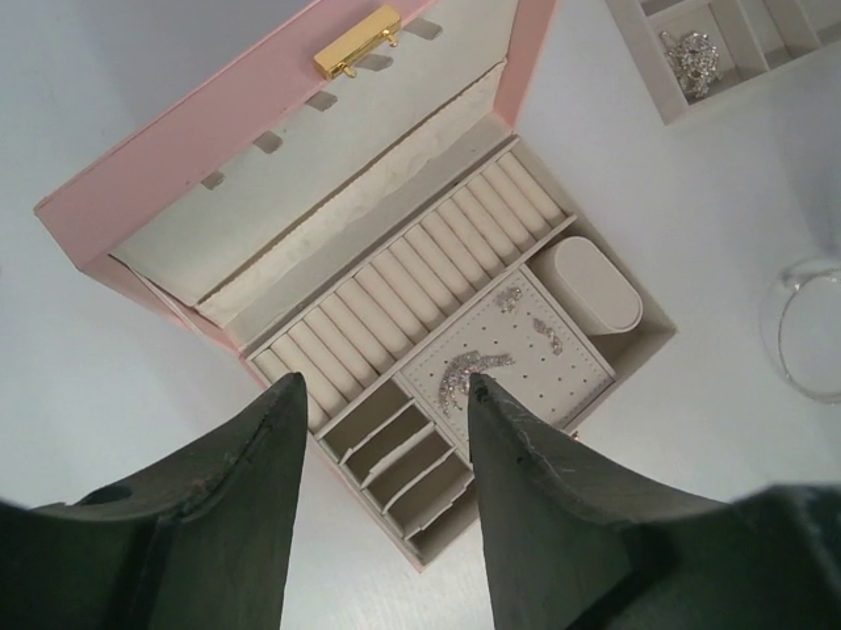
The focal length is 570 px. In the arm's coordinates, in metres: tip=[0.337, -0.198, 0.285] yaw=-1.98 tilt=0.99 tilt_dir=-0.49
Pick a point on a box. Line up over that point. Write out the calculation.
Box: pixel (325, 213)
Spot straight below the gripper: (348, 381)
Gap right in the picture ≈ -0.017 m
Gap up in the picture ≈ 0.091 m
Picture right, in the arm's axes = (cos(yaw), sin(yaw)) = (cos(-1.98), sin(-1.98)) = (-0.398, -0.917)
Picture up, in the arm's axes = (-sin(yaw), cos(yaw)) = (0.917, -0.398)
Move = gap right · picture right + gap up · picture up = -0.017 · (-0.398, -0.917) + 0.091 · (0.917, -0.398) = (0.090, -0.021) m
Goal = tip + move = (0.337, -0.198) + (0.090, -0.021) = (0.427, -0.219) m
Length of the move = √(0.090² + (-0.021)²) = 0.092 m
Already lined up (within 0.02 m)? 0.092 ≥ 0.02, so no
